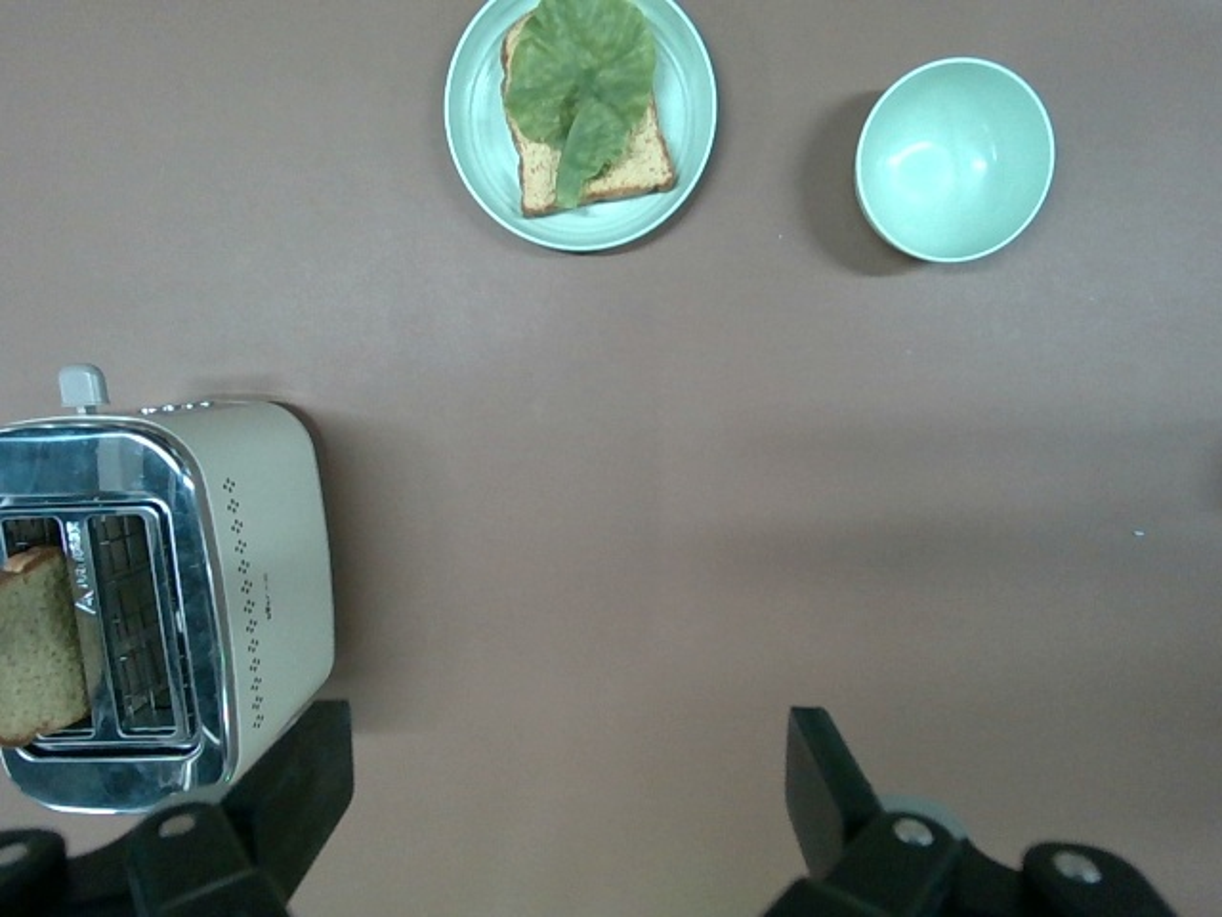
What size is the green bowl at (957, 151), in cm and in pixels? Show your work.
Physical size ~ 13.4 cm
Opposite edges: (954, 58), (954, 260)
Size in the image = 260 - 58 = 202 px
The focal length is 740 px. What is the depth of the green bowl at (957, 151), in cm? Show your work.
Distance from the camera = focal length * physical size / size in the image = 740 * 13.4 / 202 = 49.1 cm
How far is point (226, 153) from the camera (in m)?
0.569
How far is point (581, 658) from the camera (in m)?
0.626
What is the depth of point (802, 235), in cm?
56.8
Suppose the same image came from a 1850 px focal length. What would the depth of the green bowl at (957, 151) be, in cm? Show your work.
Distance from the camera = focal length * physical size / size in the image = 1850 * 13.4 / 202 = 122.7 cm
